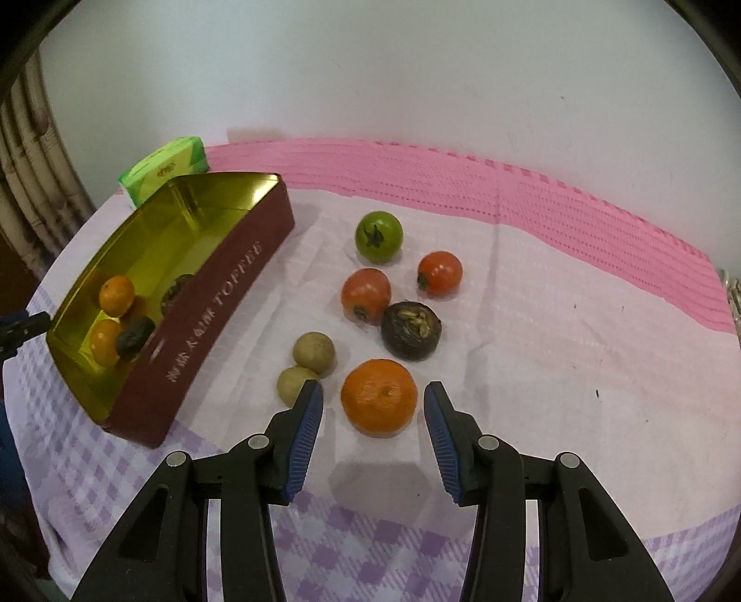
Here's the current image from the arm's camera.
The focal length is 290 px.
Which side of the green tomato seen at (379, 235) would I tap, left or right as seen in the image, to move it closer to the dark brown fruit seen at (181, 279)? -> right
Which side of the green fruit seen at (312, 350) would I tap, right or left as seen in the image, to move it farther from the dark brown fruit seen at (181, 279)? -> left
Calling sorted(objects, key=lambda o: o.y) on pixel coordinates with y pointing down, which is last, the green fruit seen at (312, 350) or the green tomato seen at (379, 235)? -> the green fruit
